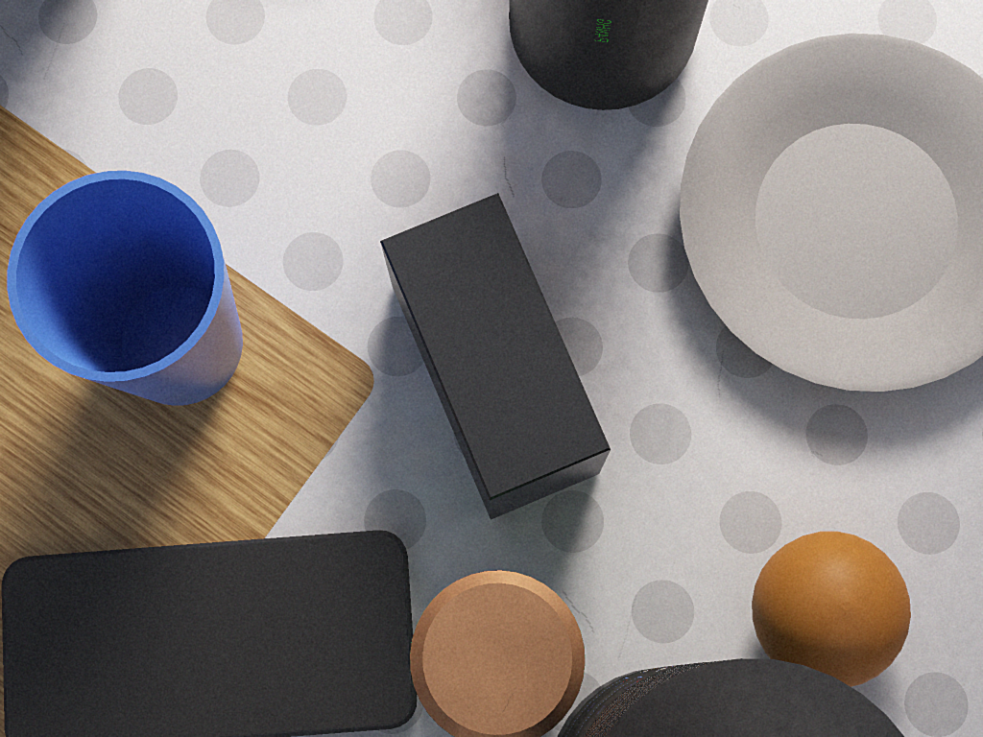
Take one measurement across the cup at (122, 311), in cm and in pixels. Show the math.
True size ~ 7.0 cm
Edges: (99, 383), (165, 181)
Size in pixels = sqrt((165 - 99)**2 + (383 - 181)**2) = 213 px
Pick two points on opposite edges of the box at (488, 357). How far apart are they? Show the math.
True size ~ 4.7 cm
Edges: (432, 381), (556, 329)
Size in pixels = sqrt((556 - 432)**2 + (381 - 329)**2) = 134 px
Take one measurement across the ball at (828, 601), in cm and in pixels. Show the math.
True size ~ 5.6 cm
Edges: (757, 577), (908, 630)
Size in pixels = sqrt((908 - 757)**2 + (630 - 577)**2) = 160 px
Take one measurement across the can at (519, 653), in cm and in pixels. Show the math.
True size ~ 5.2 cm
Edges: (410, 653), (584, 653)
Size in pixels = 584 - 410 = 174 px
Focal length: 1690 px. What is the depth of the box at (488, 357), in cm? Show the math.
Depth = focal length * true size / size in pixels = 1690 * 4.7 / 134 = 59.3 cm
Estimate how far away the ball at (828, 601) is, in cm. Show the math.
Depth = focal length * true size / size in pixels = 1690 * 5.6 / 160 = 59.1 cm
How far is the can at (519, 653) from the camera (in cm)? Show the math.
Depth = focal length * true size / size in pixels = 1690 * 5.2 / 174 = 50.5 cm
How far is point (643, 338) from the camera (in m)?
0.66
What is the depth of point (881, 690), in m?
0.64
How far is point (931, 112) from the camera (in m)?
0.67
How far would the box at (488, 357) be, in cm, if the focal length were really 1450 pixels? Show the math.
Depth = focal length * true size / size in pixels = 1450 * 4.7 / 134 = 50.9 cm
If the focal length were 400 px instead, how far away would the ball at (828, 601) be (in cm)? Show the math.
Depth = focal length * true size / size in pixels = 400 * 5.6 / 160 = 14.0 cm
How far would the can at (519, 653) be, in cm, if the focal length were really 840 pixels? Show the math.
Depth = focal length * true size / size in pixels = 840 * 5.2 / 174 = 25.1 cm
